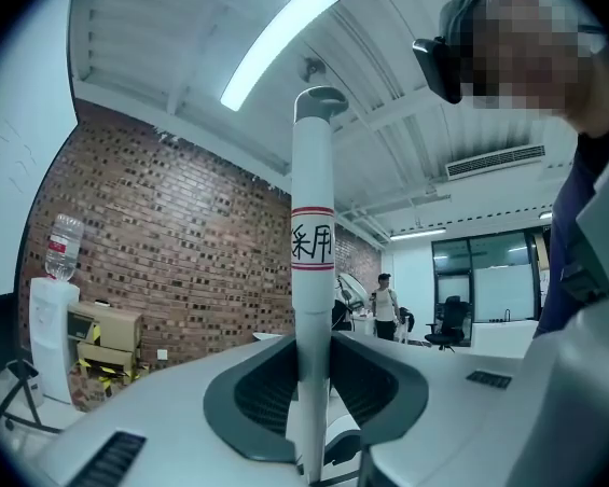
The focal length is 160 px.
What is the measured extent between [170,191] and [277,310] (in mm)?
1689

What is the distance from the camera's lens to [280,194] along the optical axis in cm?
210.4

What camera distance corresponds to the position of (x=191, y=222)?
1.35m

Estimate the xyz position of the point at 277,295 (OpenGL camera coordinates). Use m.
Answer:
(-0.326, -0.624, -1.874)

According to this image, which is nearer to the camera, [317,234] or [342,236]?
[317,234]

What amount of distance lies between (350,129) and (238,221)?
1537mm

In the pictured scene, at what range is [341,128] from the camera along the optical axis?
156.7 centimetres

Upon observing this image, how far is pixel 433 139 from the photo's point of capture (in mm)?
1339

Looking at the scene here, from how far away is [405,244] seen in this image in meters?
3.58

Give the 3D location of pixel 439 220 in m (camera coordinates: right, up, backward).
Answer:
(2.798, 0.506, -2.767)

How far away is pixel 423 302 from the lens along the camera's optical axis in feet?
9.78

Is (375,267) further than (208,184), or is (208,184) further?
(375,267)

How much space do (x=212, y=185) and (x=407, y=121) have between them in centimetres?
211.0

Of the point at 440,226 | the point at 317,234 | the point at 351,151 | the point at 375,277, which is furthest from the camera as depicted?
the point at 375,277

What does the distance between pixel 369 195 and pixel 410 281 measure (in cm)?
231.9

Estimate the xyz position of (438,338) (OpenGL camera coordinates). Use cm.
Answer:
(205.5, -147.1, -182.6)

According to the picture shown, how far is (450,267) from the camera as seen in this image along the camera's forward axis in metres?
2.81

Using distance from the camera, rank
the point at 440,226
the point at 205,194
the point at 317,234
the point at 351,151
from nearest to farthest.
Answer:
the point at 317,234 < the point at 205,194 < the point at 351,151 < the point at 440,226

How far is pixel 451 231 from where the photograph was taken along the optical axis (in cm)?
284.5

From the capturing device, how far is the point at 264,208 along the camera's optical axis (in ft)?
6.28

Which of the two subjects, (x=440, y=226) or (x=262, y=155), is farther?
(x=440, y=226)

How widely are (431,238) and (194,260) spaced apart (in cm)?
439.5

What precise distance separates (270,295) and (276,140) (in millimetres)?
1871
